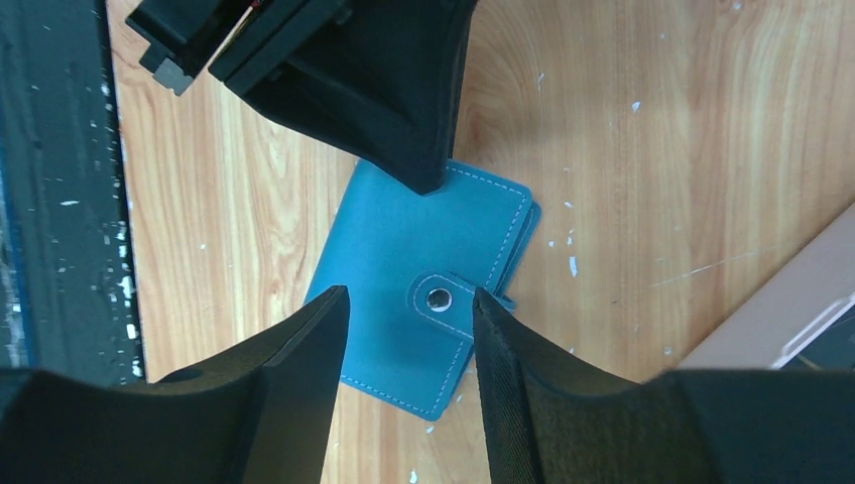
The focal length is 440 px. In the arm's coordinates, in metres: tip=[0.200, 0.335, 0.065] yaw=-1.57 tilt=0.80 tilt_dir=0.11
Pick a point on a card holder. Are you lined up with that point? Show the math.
Card holder: pixel (416, 247)
Spot straight below the gripper: (414, 285)
Error right in the image ≈ 0.000 m
Error up in the image ≈ 0.015 m
Image right, in the arm's axes = (cos(yaw), sin(yaw)) = (cos(-1.57), sin(-1.57)) = (0.001, -1.000)
Image up, in the arm's axes = (-sin(yaw), cos(yaw)) = (1.000, 0.001)
Move = error right × image right + error up × image up = 0.000 × (0.001, -1.000) + 0.015 × (1.000, 0.001) = (0.015, 0.000) m
Target = tip + move = (0.200, 0.335) + (0.015, 0.000) = (0.215, 0.335) m
Distance to move = √(0.015² + 0.000²) = 0.015 m
Lined up (within 0.02 m)? 0.015 < 0.02, so yes
